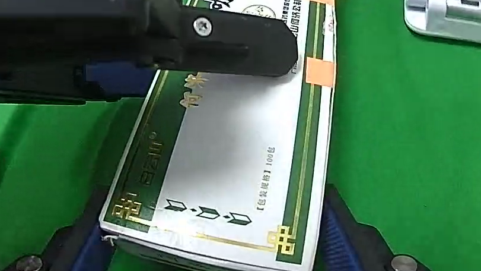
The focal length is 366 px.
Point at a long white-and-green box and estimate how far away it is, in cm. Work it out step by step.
Pixel: (257, 112)
Opposite edges: (156, 74), (332, 113)
Size in pixels = sqrt((332 - 156)^2 + (113 - 74)^2) = 180 px
Real size: about 6.0 cm
Distance = focal length * real size / size in pixels = 366 * 6.0 / 180 = 12.2 cm
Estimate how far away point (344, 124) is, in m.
0.15
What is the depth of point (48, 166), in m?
0.18
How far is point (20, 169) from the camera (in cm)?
18.8
